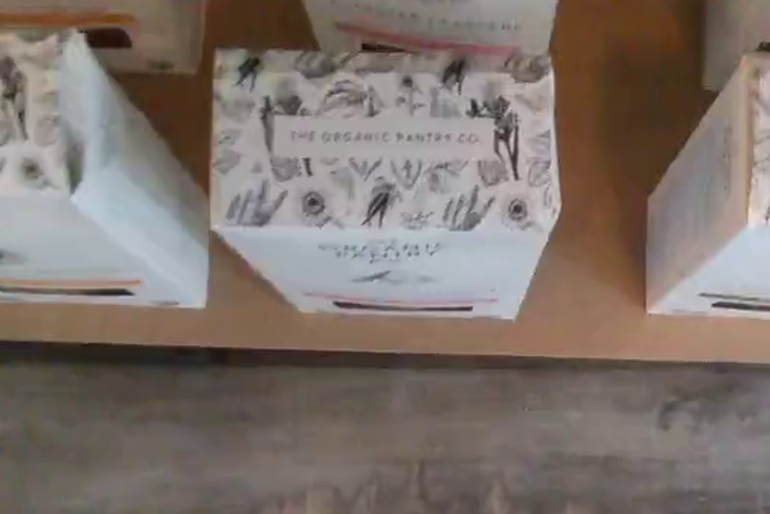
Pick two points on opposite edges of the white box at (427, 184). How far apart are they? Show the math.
True size ≈ 12.1 cm
Edge pixels: (212, 180), (558, 188)
Apparent size = √((558 - 212)² + (188 - 180)²) = 346 px
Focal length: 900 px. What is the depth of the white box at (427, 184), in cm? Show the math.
Depth = focal length · true size / apparent size = 900 · 12.1 / 346 = 31.5 cm
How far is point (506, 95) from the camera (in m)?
0.314
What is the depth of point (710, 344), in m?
0.495
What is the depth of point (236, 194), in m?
0.315
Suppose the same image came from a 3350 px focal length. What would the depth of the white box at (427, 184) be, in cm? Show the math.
Depth = focal length · true size / apparent size = 3350 · 12.1 / 346 = 117.2 cm
